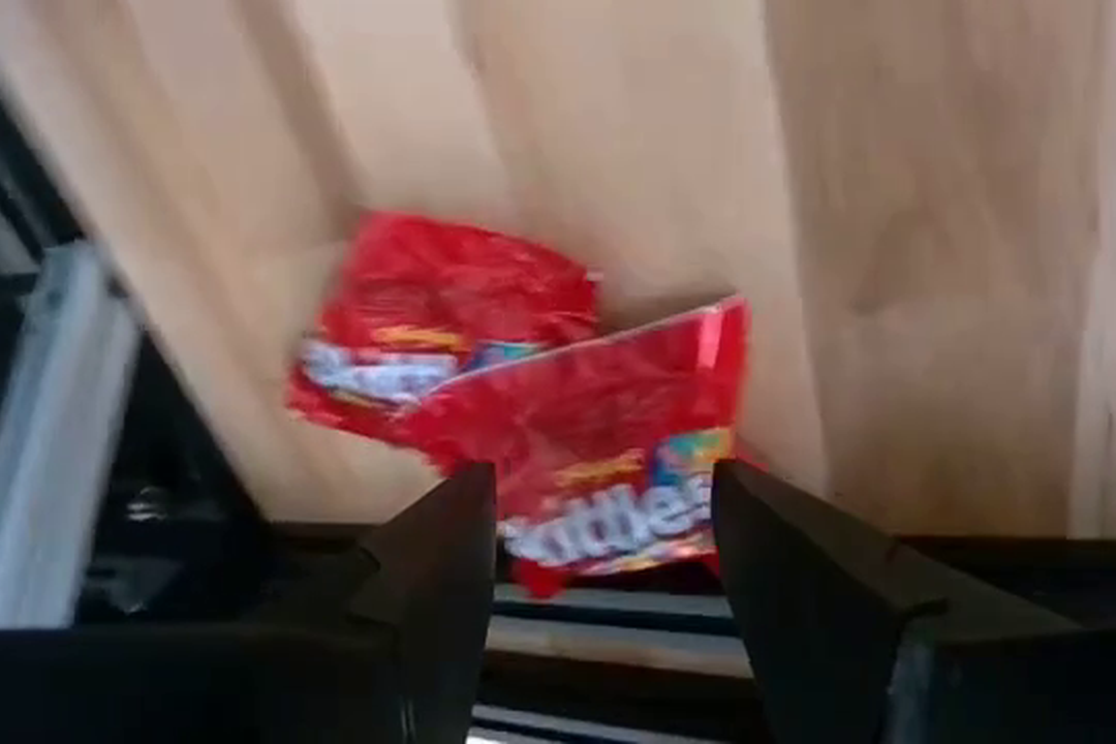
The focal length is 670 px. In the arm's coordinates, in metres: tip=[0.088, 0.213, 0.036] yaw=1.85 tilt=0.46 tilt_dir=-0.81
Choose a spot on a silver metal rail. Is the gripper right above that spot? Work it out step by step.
Silver metal rail: pixel (63, 393)
Going straight down, the gripper lands at: (659, 400)
Gap right in the image ≈ -0.163 m
Gap up in the image ≈ -0.030 m
Image right, in the arm's axes = (cos(yaw), sin(yaw)) = (cos(1.85), sin(1.85)) = (-0.276, 0.961)
Image up, in the arm's axes = (-sin(yaw), cos(yaw)) = (-0.961, -0.276)
Move = gap right * image right + gap up * image up = -0.163 * (-0.276, 0.961) + (-0.030) * (-0.961, -0.276) = (0.074, -0.148) m
New position = tip + move = (0.088, 0.213) + (0.074, -0.148) = (0.162, 0.065) m
Distance to move = sqrt(0.074^2 + (-0.148)^2) = 0.165 m
Lined up (within 0.02 m)? 0.165 >= 0.02, so no
